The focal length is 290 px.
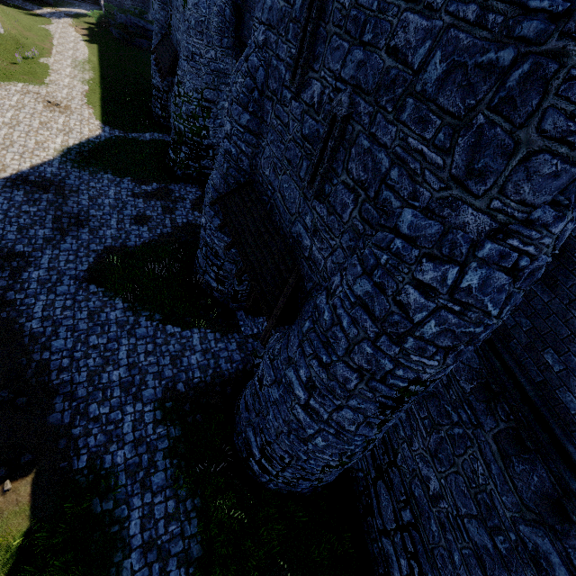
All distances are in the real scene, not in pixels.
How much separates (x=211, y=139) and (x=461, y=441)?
67.6 feet

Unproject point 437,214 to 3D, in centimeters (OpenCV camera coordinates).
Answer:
(214, -105, 411)

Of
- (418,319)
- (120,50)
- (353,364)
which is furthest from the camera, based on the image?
(120,50)

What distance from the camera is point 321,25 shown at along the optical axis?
233 inches

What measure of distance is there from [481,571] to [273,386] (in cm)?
569

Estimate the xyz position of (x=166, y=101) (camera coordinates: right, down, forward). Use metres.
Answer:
(-10.16, -15.55, 23.98)

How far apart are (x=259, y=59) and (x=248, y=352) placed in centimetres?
1048

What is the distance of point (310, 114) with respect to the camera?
6.64 metres

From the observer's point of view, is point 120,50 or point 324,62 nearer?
point 324,62

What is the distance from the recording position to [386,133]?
4781 mm

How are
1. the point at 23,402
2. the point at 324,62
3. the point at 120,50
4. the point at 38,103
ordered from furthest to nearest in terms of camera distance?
the point at 120,50, the point at 38,103, the point at 23,402, the point at 324,62

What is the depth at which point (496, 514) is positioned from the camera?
5668 mm

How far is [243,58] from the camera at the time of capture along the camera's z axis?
348 inches

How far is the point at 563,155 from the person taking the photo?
3.00m

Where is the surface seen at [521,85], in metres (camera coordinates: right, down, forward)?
(2.53, -2.20, 3.12)

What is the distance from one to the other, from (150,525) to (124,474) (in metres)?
1.63

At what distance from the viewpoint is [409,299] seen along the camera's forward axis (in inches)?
173

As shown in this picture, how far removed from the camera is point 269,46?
26.1ft

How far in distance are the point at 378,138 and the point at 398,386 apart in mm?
4435

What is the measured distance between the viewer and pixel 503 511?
18.2ft

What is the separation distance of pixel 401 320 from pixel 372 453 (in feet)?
23.6

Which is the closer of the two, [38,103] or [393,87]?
[393,87]

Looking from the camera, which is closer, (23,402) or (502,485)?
(502,485)
